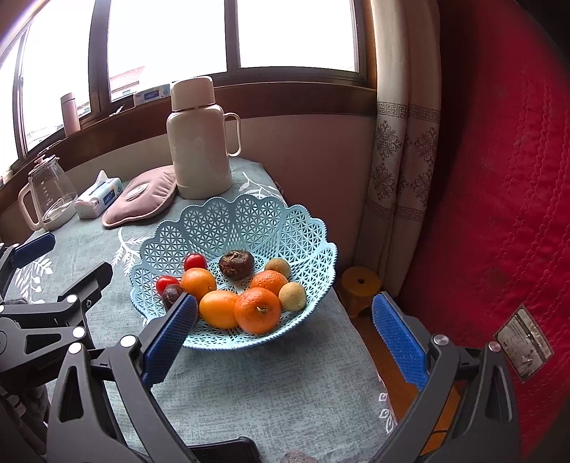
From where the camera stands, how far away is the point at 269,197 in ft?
0.94

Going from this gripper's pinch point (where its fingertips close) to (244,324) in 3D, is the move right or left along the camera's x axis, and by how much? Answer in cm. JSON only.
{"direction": "left", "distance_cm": 3.1}

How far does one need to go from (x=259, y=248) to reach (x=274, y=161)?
505mm

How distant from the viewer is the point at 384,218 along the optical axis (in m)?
0.81

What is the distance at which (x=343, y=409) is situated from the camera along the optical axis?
0.12m

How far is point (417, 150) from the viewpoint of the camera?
63.7cm

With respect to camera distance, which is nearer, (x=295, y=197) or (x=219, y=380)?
(x=219, y=380)

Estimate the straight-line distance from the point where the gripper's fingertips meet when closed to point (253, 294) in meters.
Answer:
0.05

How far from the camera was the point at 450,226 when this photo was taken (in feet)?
2.19

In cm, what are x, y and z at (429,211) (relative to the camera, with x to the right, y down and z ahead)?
(61.1, -9.1, 76.0)

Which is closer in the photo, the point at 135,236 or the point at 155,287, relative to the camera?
the point at 155,287

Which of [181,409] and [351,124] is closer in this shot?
[181,409]

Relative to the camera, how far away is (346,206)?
91.4 centimetres

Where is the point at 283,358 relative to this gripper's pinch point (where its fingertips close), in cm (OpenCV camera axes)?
(-0.1, 7.1, 3.8)

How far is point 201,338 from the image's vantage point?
16.6 cm

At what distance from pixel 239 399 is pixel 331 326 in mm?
109

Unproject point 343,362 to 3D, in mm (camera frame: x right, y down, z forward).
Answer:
(53, 111, 161)

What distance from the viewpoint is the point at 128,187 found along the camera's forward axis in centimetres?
44.4

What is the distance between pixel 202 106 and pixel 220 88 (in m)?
0.28

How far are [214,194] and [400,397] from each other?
95.9cm

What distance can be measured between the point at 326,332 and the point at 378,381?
71mm

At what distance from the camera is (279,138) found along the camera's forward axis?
676mm

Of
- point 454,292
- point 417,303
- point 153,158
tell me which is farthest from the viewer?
point 417,303

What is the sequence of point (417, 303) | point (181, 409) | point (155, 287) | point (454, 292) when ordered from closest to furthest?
point (181, 409) → point (155, 287) → point (454, 292) → point (417, 303)

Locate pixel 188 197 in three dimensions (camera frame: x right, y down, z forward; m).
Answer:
(-0.192, -0.073, 0.417)

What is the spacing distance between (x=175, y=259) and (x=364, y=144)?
79.2 cm

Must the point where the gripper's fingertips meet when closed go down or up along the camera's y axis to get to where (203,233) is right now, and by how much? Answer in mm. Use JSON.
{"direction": "up", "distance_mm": 36}
